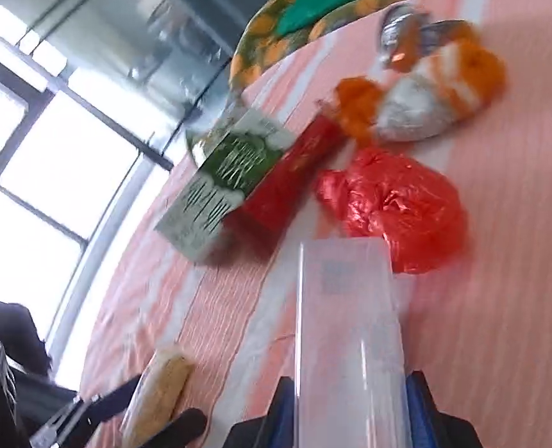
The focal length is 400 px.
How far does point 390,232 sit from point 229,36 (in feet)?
5.976

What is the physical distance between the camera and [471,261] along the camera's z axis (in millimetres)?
156

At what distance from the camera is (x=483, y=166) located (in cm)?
18.2

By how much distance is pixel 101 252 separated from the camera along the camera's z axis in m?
2.941

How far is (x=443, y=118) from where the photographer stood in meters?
0.204

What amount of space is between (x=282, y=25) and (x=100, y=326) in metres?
0.531

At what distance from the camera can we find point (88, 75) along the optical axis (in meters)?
2.832

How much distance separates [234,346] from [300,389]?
133 mm

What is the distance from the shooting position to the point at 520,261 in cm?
13.9

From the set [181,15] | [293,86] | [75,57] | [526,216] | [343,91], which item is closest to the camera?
[526,216]

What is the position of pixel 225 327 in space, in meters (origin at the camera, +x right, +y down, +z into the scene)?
(-0.035, 0.068, 0.258)

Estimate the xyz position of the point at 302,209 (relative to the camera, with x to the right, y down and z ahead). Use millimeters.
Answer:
(18, -10, 272)

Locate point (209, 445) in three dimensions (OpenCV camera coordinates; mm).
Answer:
(-44, 127, 204)

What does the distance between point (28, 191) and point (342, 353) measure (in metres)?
3.319

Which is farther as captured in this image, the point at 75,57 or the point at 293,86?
the point at 75,57

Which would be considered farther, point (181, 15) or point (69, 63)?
point (69, 63)

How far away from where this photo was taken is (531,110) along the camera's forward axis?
7.08 inches

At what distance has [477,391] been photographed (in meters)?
0.121

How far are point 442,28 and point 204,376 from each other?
11.77 inches

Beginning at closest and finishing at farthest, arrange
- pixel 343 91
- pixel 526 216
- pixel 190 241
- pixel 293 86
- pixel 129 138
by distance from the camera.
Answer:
pixel 526 216, pixel 343 91, pixel 190 241, pixel 293 86, pixel 129 138

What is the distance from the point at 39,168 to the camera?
9.131ft

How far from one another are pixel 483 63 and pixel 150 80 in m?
3.111

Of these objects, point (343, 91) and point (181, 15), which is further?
point (181, 15)
